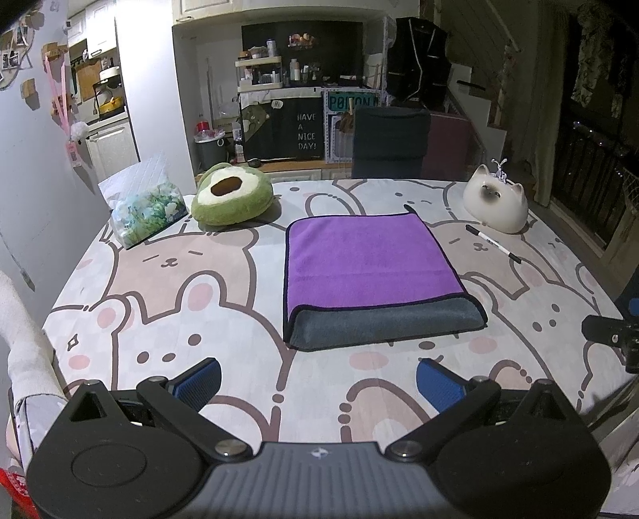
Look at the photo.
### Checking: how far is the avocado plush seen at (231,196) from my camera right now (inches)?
Looks like 21.0 inches.

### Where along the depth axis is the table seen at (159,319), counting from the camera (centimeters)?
About 41.2 centimeters.

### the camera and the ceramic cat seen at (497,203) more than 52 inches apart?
Nope

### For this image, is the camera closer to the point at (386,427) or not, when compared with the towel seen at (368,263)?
Yep

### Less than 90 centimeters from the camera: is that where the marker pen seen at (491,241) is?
Yep

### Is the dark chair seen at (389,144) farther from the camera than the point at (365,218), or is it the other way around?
That would be the dark chair seen at (389,144).

